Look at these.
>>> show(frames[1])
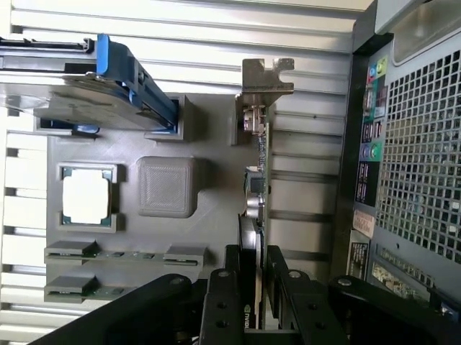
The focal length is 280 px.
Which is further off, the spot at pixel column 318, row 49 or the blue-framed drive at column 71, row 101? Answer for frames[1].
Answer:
spot at pixel column 318, row 49
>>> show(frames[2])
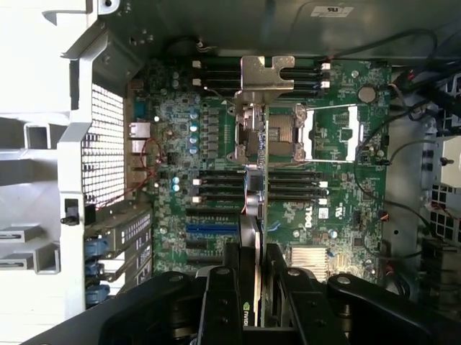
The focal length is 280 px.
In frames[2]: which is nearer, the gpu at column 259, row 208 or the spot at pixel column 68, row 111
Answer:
gpu at column 259, row 208
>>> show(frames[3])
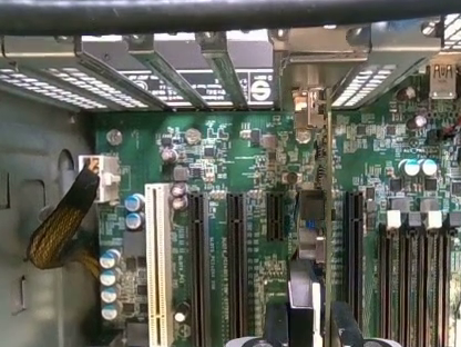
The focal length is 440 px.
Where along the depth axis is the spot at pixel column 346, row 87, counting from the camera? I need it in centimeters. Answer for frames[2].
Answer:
33.3
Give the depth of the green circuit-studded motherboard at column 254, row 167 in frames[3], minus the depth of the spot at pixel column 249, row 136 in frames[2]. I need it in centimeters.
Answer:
-10.3
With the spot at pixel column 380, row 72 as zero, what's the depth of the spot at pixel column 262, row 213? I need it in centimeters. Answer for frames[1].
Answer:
-8.2
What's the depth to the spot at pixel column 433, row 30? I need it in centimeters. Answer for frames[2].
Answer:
25.5
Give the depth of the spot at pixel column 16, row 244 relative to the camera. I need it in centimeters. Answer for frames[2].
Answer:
36.6
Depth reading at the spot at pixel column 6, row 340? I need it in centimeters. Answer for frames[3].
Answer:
17.3
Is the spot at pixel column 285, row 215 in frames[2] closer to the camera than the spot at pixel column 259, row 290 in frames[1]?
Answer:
no
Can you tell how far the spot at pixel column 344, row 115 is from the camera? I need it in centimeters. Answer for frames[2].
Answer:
33.5
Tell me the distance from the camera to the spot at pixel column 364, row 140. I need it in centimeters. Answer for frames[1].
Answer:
25.1
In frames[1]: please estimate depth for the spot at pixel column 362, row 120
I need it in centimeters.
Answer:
25.7
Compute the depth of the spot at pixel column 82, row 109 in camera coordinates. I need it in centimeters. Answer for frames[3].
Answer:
22.6
